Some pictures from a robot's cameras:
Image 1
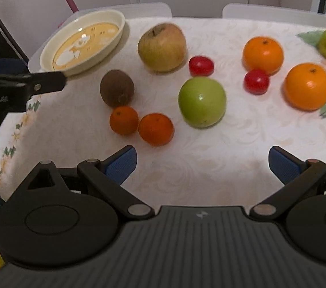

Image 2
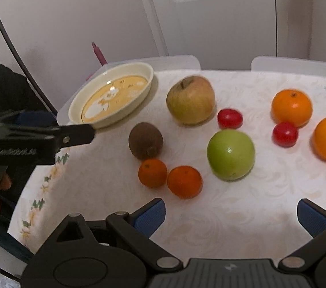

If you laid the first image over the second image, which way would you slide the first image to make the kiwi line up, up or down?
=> down
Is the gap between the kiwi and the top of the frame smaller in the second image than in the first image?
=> no
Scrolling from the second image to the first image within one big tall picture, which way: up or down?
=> down
